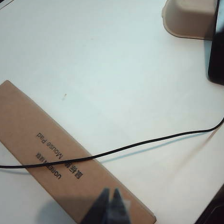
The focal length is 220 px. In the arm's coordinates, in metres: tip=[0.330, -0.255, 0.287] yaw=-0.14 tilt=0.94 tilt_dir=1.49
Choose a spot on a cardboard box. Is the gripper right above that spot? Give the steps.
Cardboard box: at (47, 152)
Spot straight below the gripper: (135, 204)
Offset right in the image: about -0.119 m
Offset up in the image: about 0.061 m
Image right, in the arm's axes = (cos(yaw), sin(yaw)) = (cos(-0.14), sin(-0.14)) = (0.990, -0.140)
Image up, in the arm's axes = (-sin(yaw), cos(yaw)) = (0.140, 0.990)
Move = offset right * image right + offset up * image up = -0.119 * (0.990, -0.140) + 0.061 * (0.140, 0.990) = (-0.109, 0.077) m
Goal = tip + move = (0.330, -0.255) + (-0.109, 0.077) = (0.221, -0.178) m
Distance to move = sqrt((-0.109)^2 + 0.077^2) = 0.133 m
Lined up (within 0.02 m)? 0.133 >= 0.02, so no
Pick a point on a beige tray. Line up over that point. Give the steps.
Beige tray: at (186, 17)
Spot straight below the gripper: (135, 204)
Offset right in the image: about 0.087 m
Offset up in the image: about 0.320 m
Image right, in the arm's axes = (cos(yaw), sin(yaw)) = (cos(-0.14), sin(-0.14)) = (0.990, -0.140)
Image up, in the arm's axes = (-sin(yaw), cos(yaw)) = (0.140, 0.990)
Move = offset right * image right + offset up * image up = 0.087 * (0.990, -0.140) + 0.320 * (0.140, 0.990) = (0.131, 0.305) m
Goal = tip + move = (0.330, -0.255) + (0.131, 0.305) = (0.461, 0.050) m
Distance to move = sqrt(0.131^2 + 0.305^2) = 0.332 m
Lined up already (within 0.02 m)? 0.332 >= 0.02, so no
